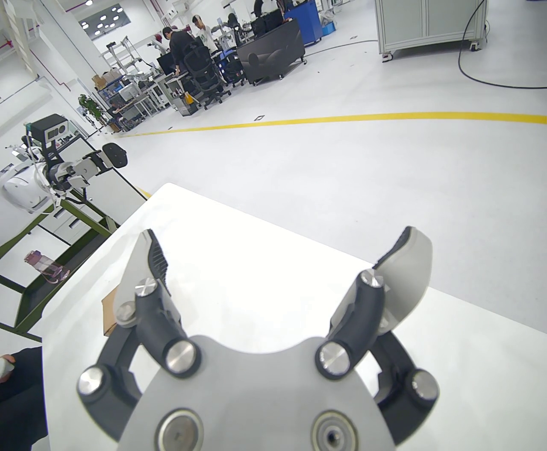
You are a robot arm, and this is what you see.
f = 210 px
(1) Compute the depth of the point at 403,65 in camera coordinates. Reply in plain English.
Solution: It's roughly 7.0 ft from the lens.
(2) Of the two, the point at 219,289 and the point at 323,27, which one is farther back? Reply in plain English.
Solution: The point at 323,27 is more distant.
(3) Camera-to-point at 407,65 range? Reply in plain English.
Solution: Maybe 6.9 ft.
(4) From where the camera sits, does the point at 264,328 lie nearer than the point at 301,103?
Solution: Yes
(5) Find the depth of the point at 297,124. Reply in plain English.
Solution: Somewhere near 6.9 ft.
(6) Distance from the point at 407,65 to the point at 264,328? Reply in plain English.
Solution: Roughly 9.8 ft.
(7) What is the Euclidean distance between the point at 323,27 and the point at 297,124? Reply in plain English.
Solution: Estimated: 11.9 ft.
